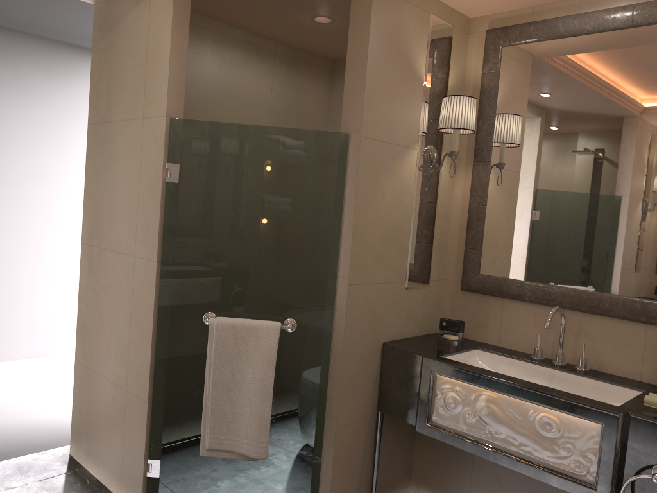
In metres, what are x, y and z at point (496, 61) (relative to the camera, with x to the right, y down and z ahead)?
(0.83, -0.91, 2.79)

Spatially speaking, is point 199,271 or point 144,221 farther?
point 199,271

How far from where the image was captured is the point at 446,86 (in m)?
2.84

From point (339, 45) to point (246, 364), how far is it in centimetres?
218

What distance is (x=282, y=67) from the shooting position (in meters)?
3.70

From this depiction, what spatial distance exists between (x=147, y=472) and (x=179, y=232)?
135 inches

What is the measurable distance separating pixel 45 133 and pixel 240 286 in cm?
219

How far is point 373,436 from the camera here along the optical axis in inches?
107

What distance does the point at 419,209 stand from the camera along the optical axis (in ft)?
9.12

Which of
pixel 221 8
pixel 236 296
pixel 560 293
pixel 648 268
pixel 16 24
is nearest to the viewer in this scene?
pixel 648 268

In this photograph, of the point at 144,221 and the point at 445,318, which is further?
the point at 445,318

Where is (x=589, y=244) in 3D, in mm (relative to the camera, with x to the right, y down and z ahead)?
(1146, -10, 2493)

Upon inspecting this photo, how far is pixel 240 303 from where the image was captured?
221 inches

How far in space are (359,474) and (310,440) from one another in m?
2.47

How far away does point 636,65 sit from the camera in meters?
2.37

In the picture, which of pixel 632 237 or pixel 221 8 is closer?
pixel 632 237

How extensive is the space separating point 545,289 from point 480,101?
3.23ft

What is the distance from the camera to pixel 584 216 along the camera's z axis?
8.24ft

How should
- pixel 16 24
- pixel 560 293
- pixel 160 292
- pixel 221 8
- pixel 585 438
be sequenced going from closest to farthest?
pixel 585 438 → pixel 560 293 → pixel 221 8 → pixel 16 24 → pixel 160 292

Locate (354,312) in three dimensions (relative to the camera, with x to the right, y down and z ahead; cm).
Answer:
(12, 29, 252)

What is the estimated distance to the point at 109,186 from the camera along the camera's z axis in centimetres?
282

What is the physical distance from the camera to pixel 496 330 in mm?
2819

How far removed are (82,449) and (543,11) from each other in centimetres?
319
